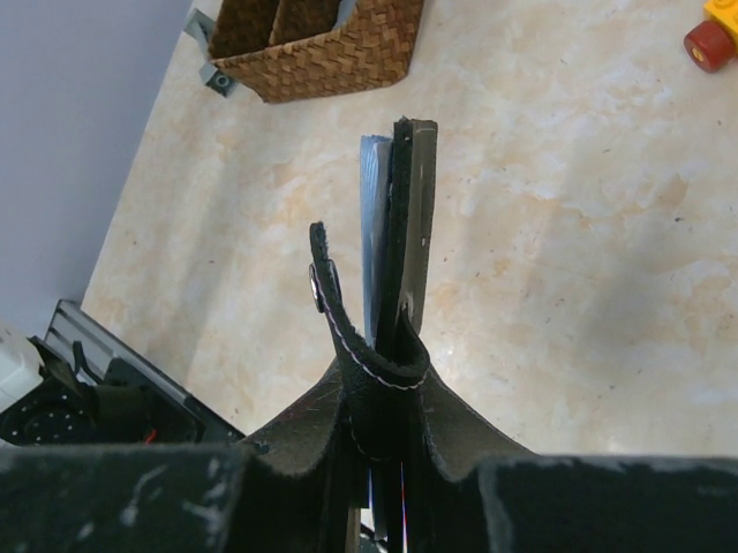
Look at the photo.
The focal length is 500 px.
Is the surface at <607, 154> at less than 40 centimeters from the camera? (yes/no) yes
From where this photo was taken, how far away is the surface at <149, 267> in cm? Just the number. 62.0
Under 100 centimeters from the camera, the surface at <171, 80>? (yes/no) yes
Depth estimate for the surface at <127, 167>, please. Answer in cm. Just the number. 74.6
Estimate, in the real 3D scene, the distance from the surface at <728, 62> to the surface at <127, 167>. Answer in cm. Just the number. 73.2
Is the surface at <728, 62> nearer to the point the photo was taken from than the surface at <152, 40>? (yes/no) yes
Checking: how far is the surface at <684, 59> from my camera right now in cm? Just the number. 29.6
